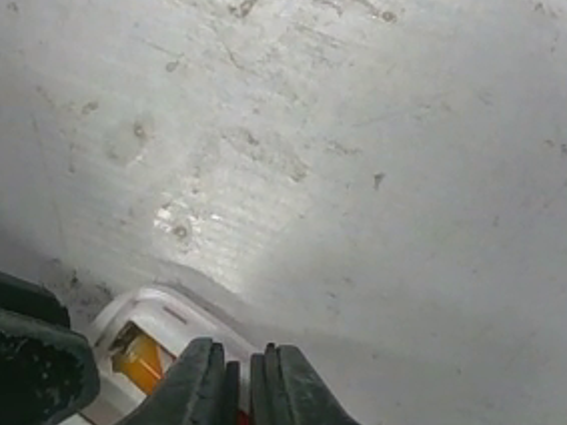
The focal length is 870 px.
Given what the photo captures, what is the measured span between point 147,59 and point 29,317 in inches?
2.03

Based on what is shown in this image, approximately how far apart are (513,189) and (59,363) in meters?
0.083

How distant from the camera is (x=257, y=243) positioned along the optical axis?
0.162 m

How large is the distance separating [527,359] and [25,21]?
0.365 ft

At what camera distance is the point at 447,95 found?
15.2 cm

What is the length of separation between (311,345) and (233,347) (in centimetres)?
1.5

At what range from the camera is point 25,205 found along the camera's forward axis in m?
0.169

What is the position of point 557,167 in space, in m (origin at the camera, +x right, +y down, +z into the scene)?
(0.047, -0.008, 0.151)

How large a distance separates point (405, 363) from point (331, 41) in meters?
0.060

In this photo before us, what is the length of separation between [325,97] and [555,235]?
47 millimetres

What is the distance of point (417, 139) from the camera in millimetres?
154

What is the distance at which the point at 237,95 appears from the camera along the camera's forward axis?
15.8cm

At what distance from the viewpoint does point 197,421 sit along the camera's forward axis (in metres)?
0.105

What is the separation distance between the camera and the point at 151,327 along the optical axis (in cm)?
16.4

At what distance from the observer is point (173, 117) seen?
0.160 metres

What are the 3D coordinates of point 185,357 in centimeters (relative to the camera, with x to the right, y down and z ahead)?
(-1.5, 2.2, 13.1)

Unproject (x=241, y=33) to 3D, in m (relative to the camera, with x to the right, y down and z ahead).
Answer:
(-0.008, -0.032, 0.156)

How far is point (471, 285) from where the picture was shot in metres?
0.157
